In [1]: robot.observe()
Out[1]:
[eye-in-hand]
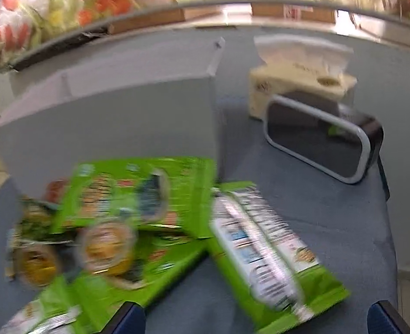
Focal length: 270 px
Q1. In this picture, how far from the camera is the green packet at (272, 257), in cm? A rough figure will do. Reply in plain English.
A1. Relative to the camera, the green packet at (272, 257) sits at a depth of 17 cm.

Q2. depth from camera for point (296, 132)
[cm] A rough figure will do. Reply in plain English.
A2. From the look of it, point (296, 132) is 29 cm from the camera.

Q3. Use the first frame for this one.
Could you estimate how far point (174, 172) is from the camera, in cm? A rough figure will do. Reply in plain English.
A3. From the lens, point (174, 172) is about 23 cm away.

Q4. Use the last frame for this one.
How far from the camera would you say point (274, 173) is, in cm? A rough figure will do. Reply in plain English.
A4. The distance between the lens and point (274, 173) is 29 cm.

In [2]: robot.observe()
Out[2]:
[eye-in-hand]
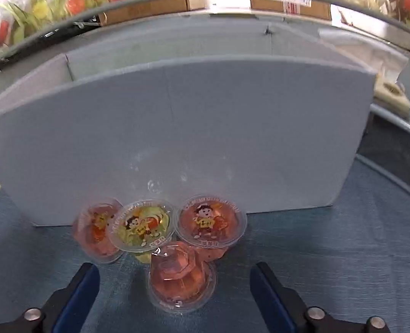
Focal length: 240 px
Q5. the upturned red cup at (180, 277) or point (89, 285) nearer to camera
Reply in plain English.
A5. Comparing the upturned red cup at (180, 277) and point (89, 285), the smaller distance from the camera belongs to point (89, 285).

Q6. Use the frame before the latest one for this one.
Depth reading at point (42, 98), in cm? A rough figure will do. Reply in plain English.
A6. The distance from the camera to point (42, 98) is 37 cm.

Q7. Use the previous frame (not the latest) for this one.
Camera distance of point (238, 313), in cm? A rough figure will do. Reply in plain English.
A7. Point (238, 313) lies at roughly 17 cm from the camera.

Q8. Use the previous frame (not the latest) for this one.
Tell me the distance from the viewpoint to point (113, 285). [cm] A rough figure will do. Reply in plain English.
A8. Looking through the camera, point (113, 285) is about 19 cm away.

